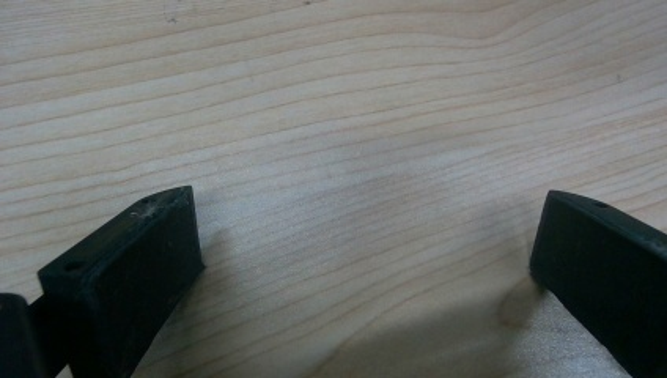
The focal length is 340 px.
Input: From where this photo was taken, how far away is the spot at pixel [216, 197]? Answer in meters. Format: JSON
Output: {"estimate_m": 0.105}
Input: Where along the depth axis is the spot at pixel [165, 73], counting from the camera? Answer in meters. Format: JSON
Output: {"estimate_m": 0.126}
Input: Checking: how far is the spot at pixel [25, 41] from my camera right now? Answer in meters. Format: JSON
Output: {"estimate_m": 0.132}
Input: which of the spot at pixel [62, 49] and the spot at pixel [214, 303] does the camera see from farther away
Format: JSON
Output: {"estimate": "spot at pixel [62, 49]"}
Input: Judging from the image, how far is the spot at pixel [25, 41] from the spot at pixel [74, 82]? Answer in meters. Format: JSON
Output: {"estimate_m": 0.032}
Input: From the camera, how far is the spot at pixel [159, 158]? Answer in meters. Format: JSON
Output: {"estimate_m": 0.111}
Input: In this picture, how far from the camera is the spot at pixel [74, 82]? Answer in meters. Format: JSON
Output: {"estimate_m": 0.124}
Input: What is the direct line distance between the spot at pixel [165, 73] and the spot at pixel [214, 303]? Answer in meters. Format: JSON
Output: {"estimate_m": 0.086}
